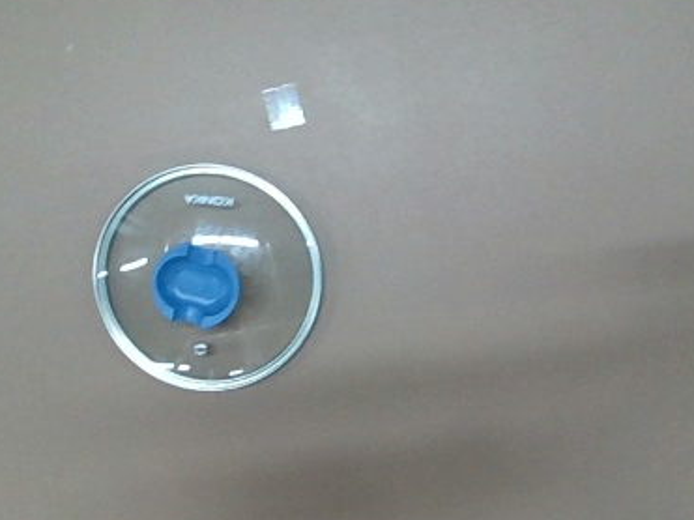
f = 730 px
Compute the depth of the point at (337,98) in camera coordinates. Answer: 54.7 cm
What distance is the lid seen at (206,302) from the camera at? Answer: 50.9 cm
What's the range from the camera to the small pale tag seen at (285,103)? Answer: 54.8 cm
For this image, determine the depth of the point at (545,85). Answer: 54.4 cm
